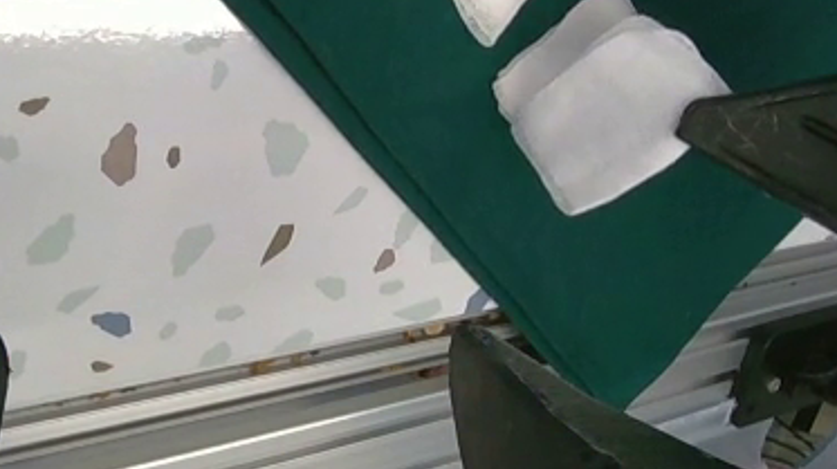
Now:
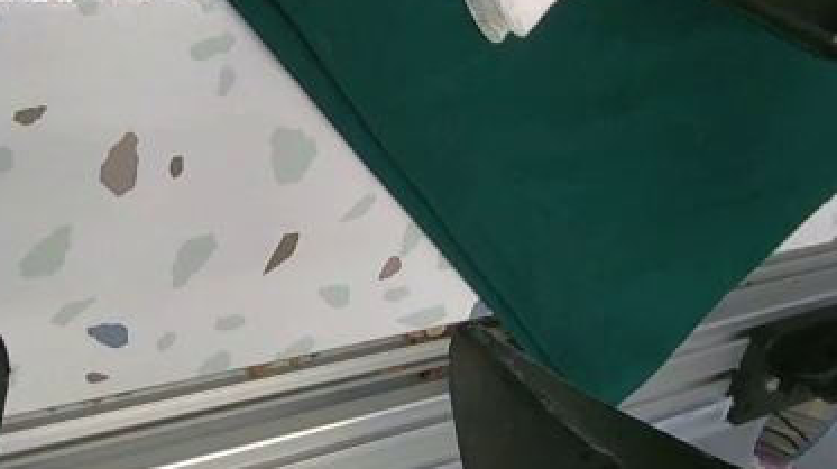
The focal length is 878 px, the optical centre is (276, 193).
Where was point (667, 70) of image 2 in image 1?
hidden
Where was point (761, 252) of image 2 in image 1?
[755, 251]
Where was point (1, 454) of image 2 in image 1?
[6, 448]
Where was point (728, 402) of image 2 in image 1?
[730, 404]
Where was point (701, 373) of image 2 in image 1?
[703, 374]
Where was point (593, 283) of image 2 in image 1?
[587, 280]
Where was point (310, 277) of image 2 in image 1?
[306, 268]
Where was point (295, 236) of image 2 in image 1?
[290, 227]
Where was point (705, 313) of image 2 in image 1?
[702, 312]
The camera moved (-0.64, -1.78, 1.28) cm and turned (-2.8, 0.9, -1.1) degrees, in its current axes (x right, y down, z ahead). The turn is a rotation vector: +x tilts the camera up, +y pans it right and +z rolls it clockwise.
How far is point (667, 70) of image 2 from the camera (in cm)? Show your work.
Match in image 1: hidden, so can't triangulate
Depth ≈ 34.9 cm
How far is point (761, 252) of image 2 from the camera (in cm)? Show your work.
Match in image 1: (755, 251)
Lens distortion: small
With the camera's turn undone = (755, 251) rotated by (2.8, -0.9, 1.1) degrees = (735, 217)
Disparity in y = 217 - 252 = -35 px
Pixels from centre = 217 - 193 = 24 px
Depth = (focal length × move down - pixels from centre × move ahead) / disparity = (878 × (-1.78) - 24 × 1.28) / (-35) = (-1562.84 - 30.72) / (-35) = -1593.56 / (-35) = 45.5 cm
